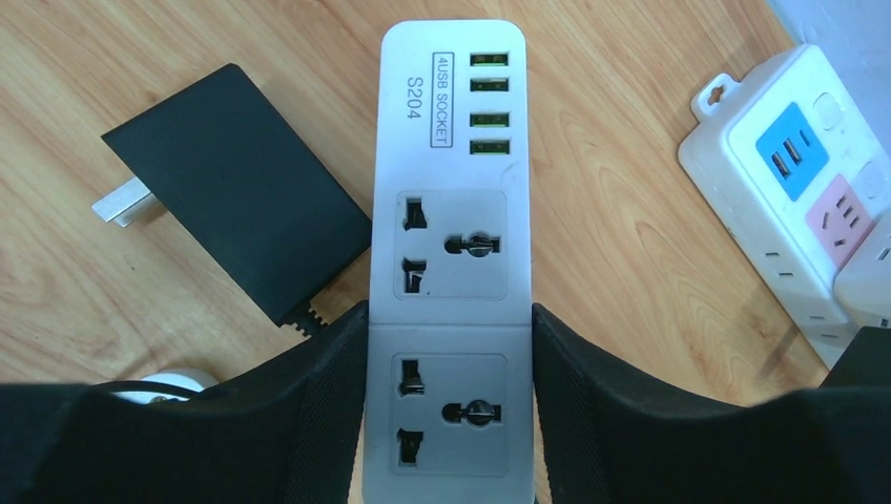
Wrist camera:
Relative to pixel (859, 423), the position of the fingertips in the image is higher.
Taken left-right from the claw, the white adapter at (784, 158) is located 14.7 cm to the right.
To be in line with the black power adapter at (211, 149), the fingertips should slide 7.2 cm to the left.
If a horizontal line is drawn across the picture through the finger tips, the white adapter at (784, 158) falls above it.
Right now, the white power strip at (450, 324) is 2.0 cm from the gripper tips.
